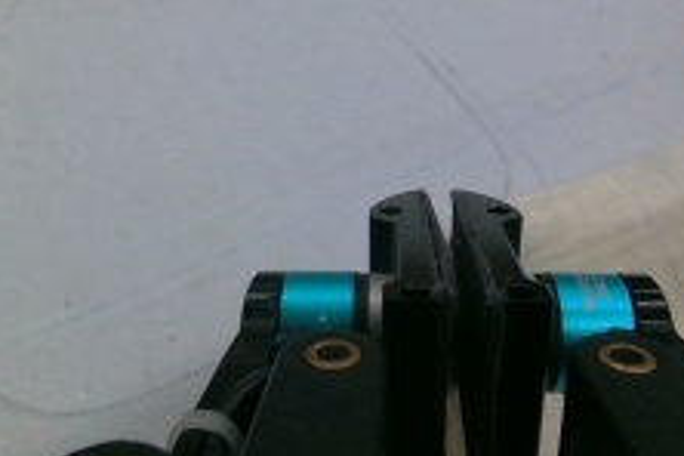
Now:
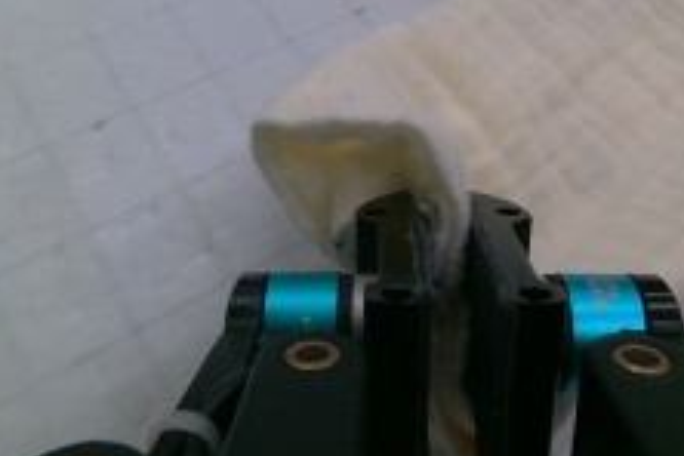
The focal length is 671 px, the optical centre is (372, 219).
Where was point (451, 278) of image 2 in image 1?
moved
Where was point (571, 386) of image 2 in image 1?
on the gripper
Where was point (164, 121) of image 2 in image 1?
out of view
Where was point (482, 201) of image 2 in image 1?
moved
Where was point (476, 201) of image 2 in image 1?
moved
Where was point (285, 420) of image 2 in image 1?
on the gripper
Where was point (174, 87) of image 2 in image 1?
out of view
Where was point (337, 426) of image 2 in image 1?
on the gripper
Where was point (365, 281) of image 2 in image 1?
on the gripper
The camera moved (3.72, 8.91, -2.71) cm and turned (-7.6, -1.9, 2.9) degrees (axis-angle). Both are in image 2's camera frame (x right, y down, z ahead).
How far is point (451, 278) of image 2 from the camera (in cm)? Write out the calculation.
Same point in image 1: it moved, so can't triangulate
Estimated depth ≈ 9.5 cm
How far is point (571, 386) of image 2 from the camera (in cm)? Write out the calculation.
Same point in image 1: it moves with the camera, so can't triangulate
Estimated depth ≈ 7.8 cm
